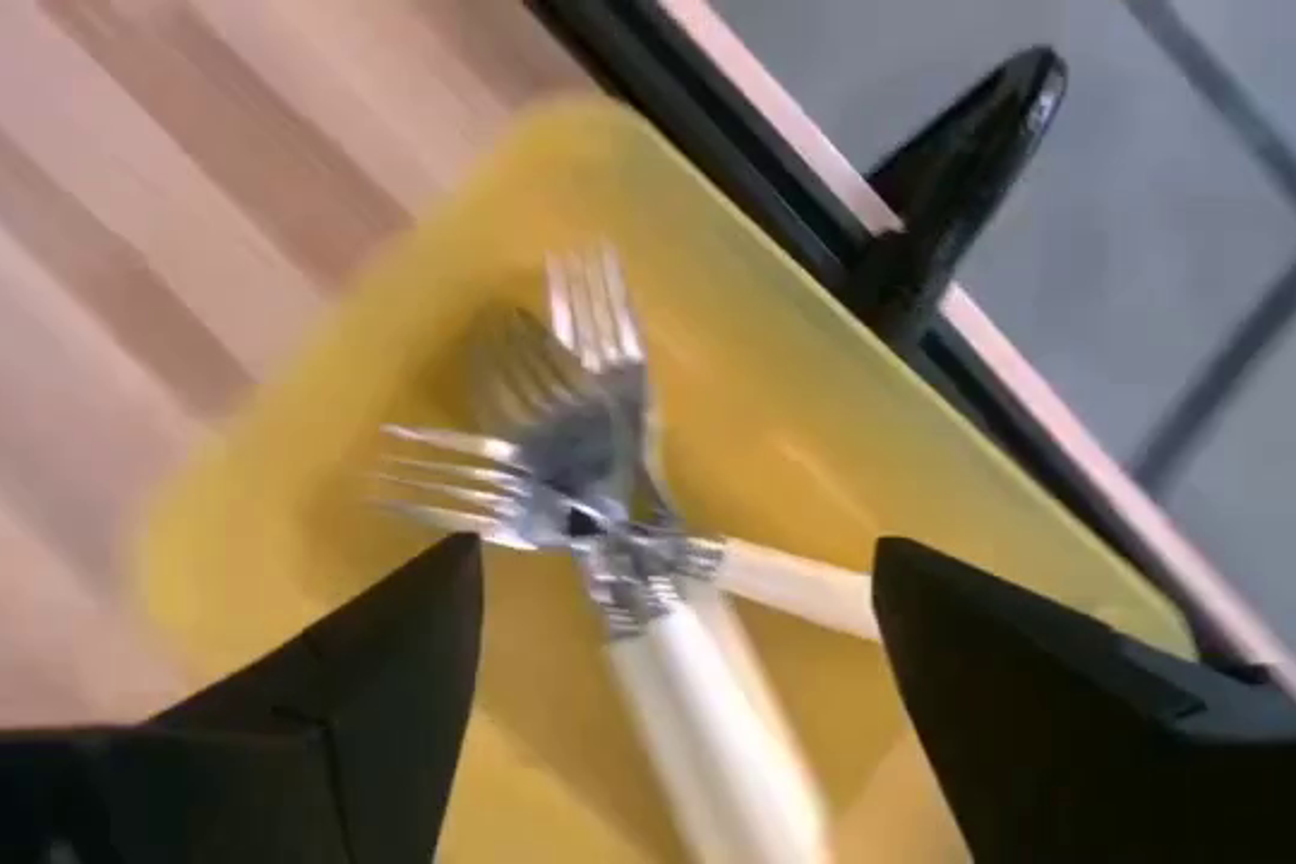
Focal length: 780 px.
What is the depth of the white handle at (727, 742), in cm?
19.7
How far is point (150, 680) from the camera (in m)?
0.181
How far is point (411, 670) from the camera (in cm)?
7.4
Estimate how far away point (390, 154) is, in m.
0.204
